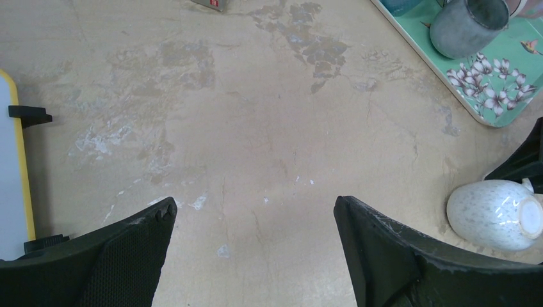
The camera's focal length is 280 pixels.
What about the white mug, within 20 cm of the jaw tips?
No.
